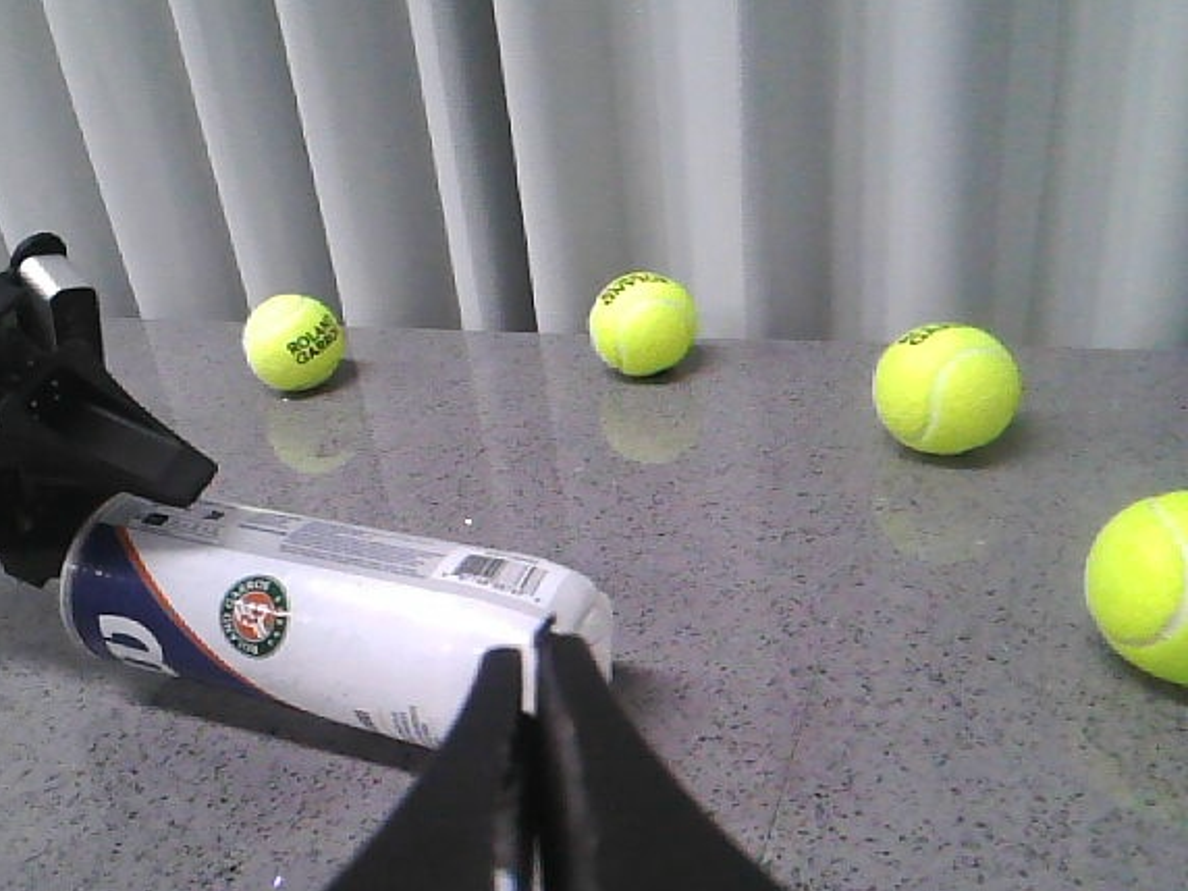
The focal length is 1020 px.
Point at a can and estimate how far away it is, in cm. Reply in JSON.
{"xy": [354, 626], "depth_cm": 36.0}
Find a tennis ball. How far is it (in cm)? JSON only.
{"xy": [946, 379], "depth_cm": 49.1}
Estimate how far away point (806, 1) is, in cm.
63.0
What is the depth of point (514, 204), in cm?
77.8
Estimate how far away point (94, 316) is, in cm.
43.2
